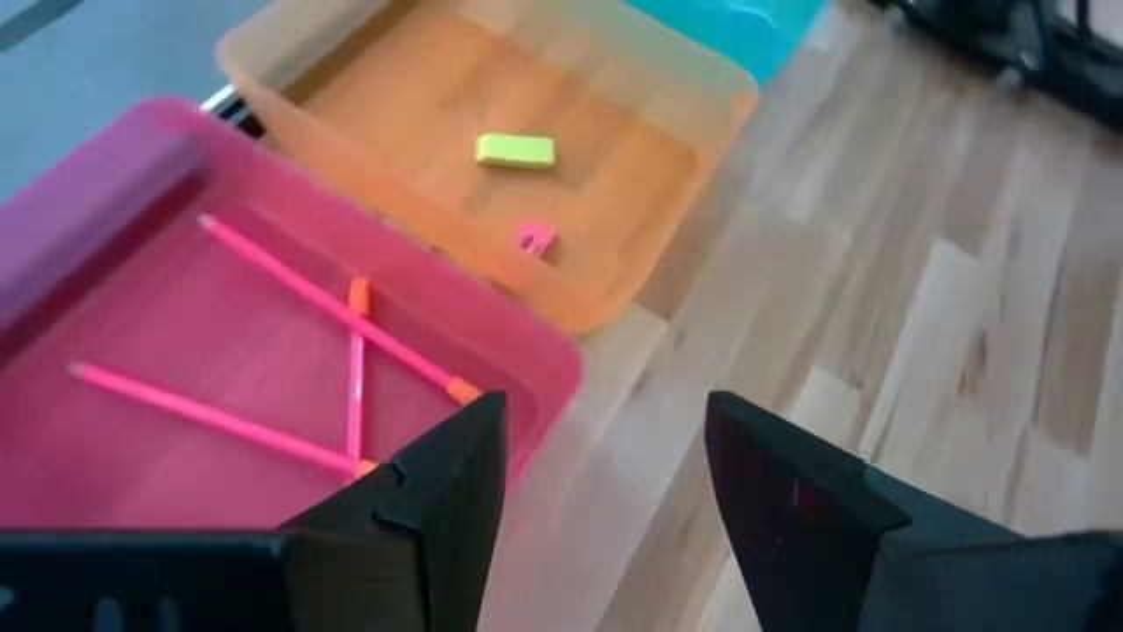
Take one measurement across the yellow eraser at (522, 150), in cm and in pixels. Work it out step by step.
Real size ~ 5.0 cm
Edge pixels: (476, 148), (554, 152)
Size in the image = sqrt((554 - 476)**2 + (152 - 148)**2) = 78 px
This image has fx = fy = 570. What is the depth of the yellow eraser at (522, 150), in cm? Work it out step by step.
Distance = focal length * real size / size in the image = 570 * 5.0 / 78 = 36.5 cm
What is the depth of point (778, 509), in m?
0.079
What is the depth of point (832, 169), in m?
0.406
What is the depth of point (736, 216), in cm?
37.7
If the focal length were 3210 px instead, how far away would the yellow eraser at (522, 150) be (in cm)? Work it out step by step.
Distance = focal length * real size / size in the image = 3210 * 5.0 / 78 = 205.8 cm
